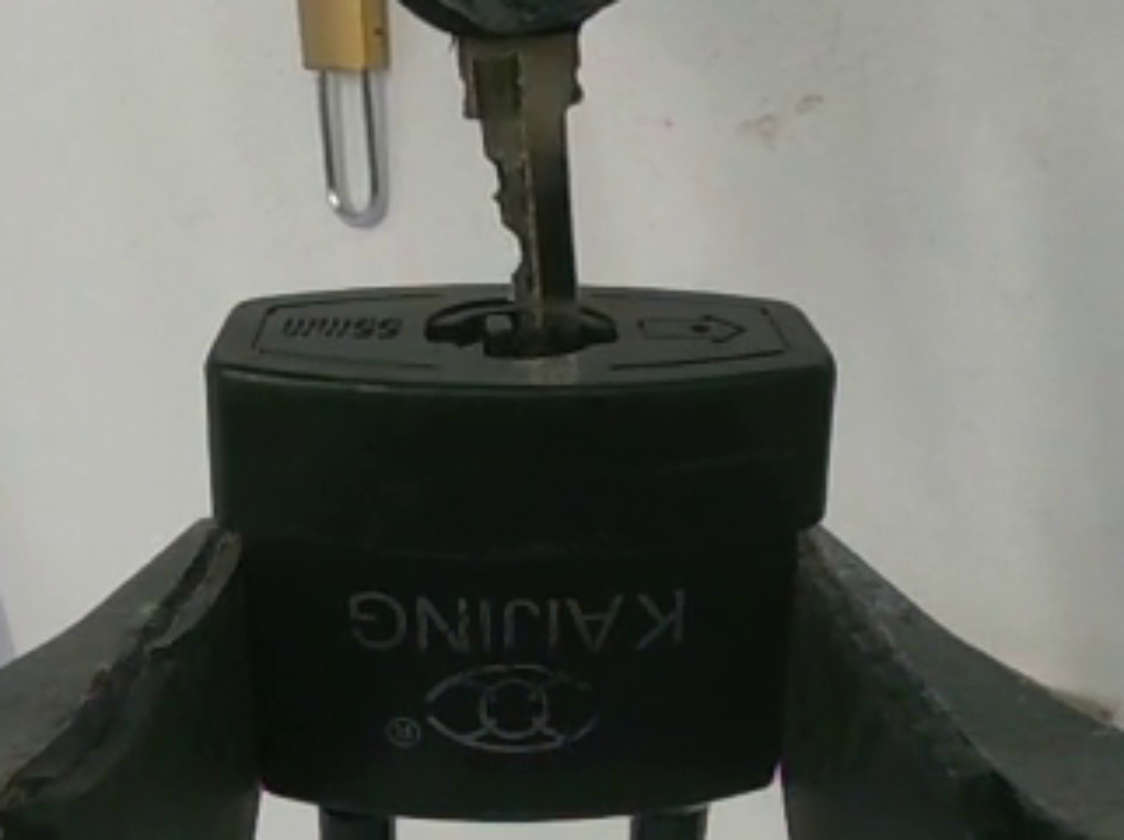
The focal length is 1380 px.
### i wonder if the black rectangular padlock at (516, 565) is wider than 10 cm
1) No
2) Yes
1) No

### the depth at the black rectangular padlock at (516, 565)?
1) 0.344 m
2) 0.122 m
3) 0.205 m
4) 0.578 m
2) 0.122 m

